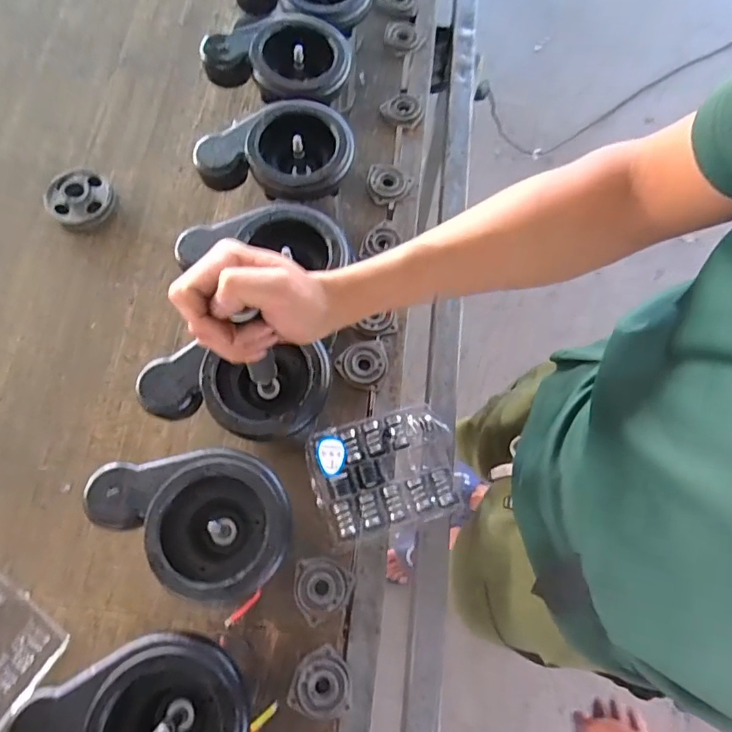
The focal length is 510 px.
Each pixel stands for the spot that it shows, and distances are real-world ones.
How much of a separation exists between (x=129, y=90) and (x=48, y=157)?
0.573 ft

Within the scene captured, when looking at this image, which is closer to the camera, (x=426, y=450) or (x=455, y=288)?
(x=455, y=288)

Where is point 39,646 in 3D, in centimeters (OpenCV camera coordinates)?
(-35.6, 30.5, 55.9)

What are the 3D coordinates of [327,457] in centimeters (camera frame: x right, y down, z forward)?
(-4.6, 10.9, 60.7)

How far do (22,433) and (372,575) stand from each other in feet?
1.52

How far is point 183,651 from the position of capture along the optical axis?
1.303 ft

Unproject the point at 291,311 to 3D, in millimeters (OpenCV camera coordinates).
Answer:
(-49, -36, 340)

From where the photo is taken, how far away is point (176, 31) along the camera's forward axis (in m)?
0.88

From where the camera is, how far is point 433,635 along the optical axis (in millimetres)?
579

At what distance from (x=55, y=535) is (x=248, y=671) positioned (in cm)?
26.8

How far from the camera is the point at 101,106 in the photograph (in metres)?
0.83

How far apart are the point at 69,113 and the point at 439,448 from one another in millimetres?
766

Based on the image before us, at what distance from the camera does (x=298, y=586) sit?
57.5cm

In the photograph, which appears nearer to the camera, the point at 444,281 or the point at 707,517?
the point at 707,517

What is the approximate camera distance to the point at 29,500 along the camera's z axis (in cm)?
60.3

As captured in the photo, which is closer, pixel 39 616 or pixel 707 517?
pixel 707 517

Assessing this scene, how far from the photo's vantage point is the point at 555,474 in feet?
1.58

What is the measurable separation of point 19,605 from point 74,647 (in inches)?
3.08

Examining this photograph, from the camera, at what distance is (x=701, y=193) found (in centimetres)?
33.9

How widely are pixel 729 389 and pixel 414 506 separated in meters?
0.37

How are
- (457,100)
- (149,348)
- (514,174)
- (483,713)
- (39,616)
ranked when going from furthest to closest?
(514,174)
(483,713)
(457,100)
(149,348)
(39,616)

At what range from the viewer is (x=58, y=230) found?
74.8cm

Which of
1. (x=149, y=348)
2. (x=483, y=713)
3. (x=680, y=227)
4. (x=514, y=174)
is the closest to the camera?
(x=680, y=227)
